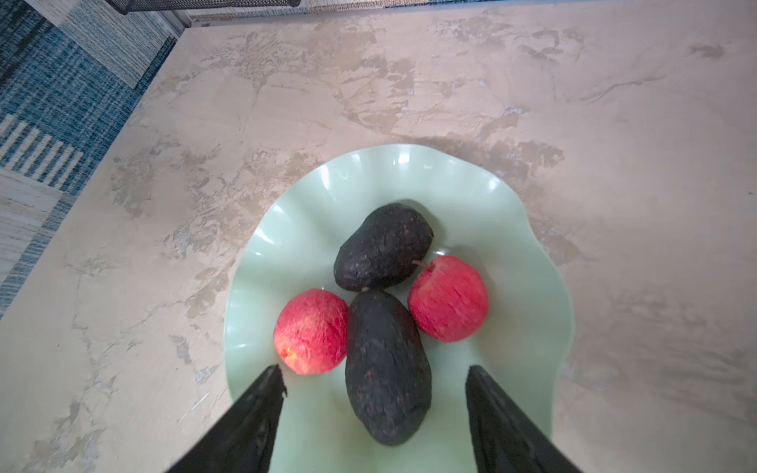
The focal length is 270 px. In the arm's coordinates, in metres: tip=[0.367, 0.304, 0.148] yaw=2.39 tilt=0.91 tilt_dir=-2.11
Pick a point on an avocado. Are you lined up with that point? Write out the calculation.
Avocado: pixel (386, 380)
Going straight down, the gripper lands at: (405, 373)
Gap right in the picture ≈ -0.011 m
Gap up in the picture ≈ -0.004 m
Picture right, in the arm's axes = (cos(yaw), sin(yaw)) = (cos(2.39), sin(2.39)) = (-0.731, 0.683)
Picture up, in the arm's axes = (-sin(yaw), cos(yaw)) = (-0.683, -0.731)
Move = gap right × picture right + gap up × picture up = -0.011 × (-0.731, 0.683) + (-0.004) × (-0.683, -0.731) = (0.011, -0.005) m
Goal = tip + move = (0.367, 0.304) + (0.011, -0.005) = (0.378, 0.299) m
Length of the move = √(0.011² + (-0.005)²) = 0.012 m
Lined up (within 0.02 m)? 0.012 < 0.02, so yes
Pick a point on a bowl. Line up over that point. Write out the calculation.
Bowl: pixel (528, 311)
Going straight down, the gripper lands at: (405, 373)
Gap right in the picture ≈ 0.077 m
Gap up in the picture ≈ 0.032 m
Picture right, in the arm's axes = (cos(yaw), sin(yaw)) = (cos(2.39), sin(2.39)) = (-0.731, 0.683)
Picture up, in the arm's axes = (-sin(yaw), cos(yaw)) = (-0.683, -0.731)
Move = gap right × picture right + gap up × picture up = 0.077 × (-0.731, 0.683) + 0.032 × (-0.683, -0.731) = (-0.078, 0.029) m
Goal = tip + move = (0.367, 0.304) + (-0.078, 0.029) = (0.289, 0.333) m
Length of the move = √((-0.078)² + 0.029²) = 0.083 m
Lined up to begin with (within 0.02 m)? 0.083 ≥ 0.02, so no
